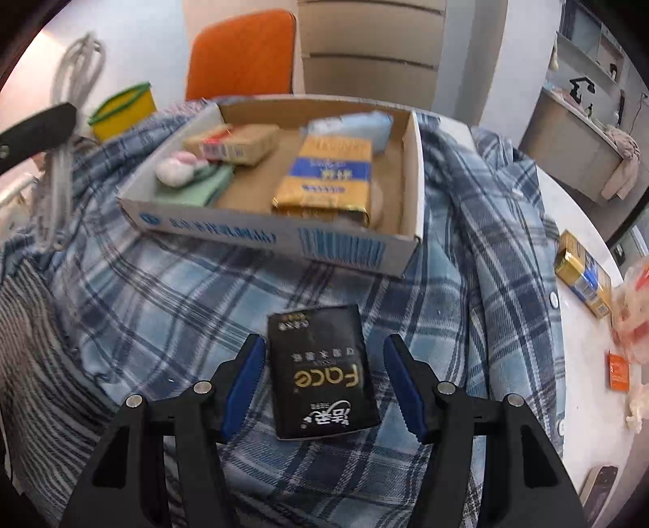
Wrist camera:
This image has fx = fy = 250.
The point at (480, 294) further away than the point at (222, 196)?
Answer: No
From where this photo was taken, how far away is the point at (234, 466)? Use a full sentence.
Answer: The picture puts the point at (234, 466) at a depth of 95 millimetres.
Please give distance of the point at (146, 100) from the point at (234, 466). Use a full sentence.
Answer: In the real scene, the point at (146, 100) and the point at (234, 466) are separated by 546 millimetres, point to point.
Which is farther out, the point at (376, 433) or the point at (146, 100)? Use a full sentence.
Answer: Out of the point at (376, 433) and the point at (146, 100), the one further from the camera is the point at (146, 100).
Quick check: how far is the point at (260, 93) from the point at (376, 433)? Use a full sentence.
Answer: distance from the point at (260, 93) to the point at (376, 433) is roughly 556 millimetres
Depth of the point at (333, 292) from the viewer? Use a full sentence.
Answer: In camera coordinates, the point at (333, 292) has a depth of 153 millimetres.
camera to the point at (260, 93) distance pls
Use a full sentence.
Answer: In camera coordinates, the point at (260, 93) has a depth of 398 millimetres.
